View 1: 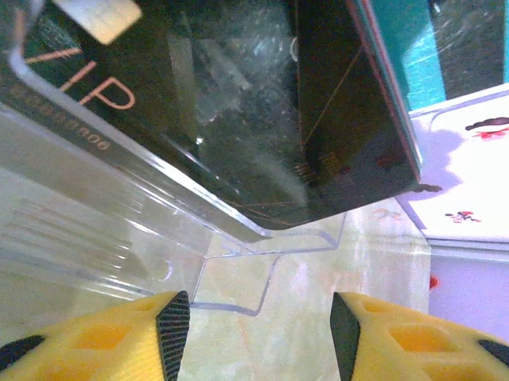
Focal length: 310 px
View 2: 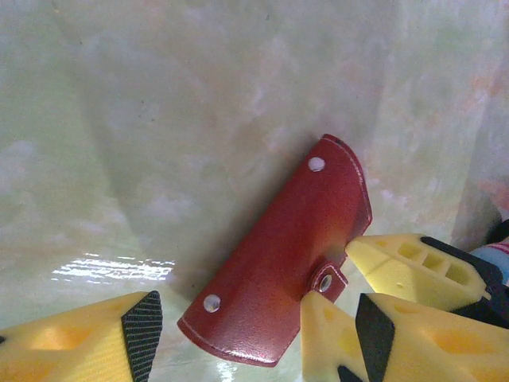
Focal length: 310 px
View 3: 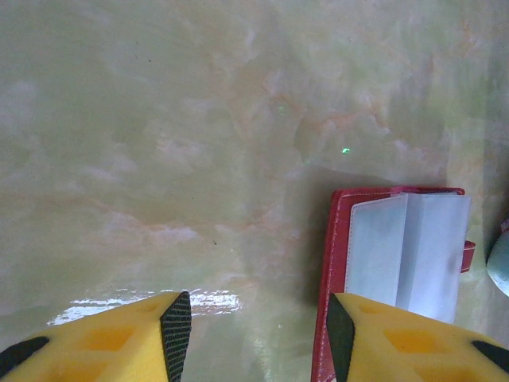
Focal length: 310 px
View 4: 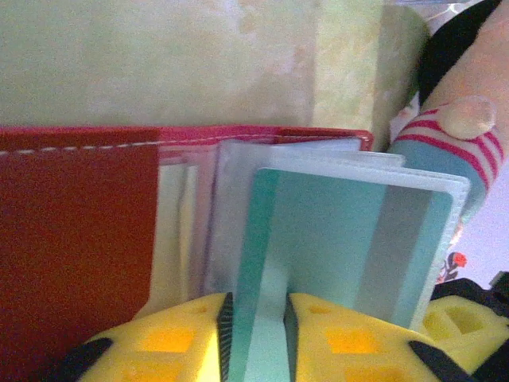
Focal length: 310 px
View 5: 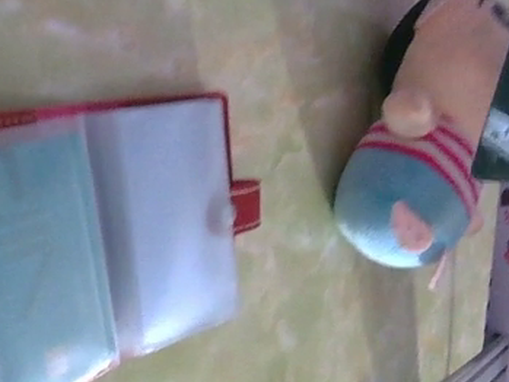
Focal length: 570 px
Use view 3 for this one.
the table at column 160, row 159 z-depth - 11.2 centimeters
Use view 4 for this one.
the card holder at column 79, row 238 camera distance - 5.8 centimeters
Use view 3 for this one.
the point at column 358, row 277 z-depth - 16.6 centimeters
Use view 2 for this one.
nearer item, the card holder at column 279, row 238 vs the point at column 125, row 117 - the point at column 125, row 117
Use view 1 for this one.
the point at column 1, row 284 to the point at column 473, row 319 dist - 71.0 centimeters
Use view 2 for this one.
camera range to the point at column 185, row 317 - 12.6 centimeters
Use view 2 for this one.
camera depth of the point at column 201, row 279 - 13.9 centimeters
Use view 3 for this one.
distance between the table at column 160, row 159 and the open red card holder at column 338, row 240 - 9.1 centimeters
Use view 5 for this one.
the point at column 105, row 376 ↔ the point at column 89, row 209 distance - 7.4 centimeters
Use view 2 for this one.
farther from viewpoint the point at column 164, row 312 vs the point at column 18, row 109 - the point at column 164, row 312
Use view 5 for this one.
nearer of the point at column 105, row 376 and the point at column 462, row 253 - the point at column 105, row 376
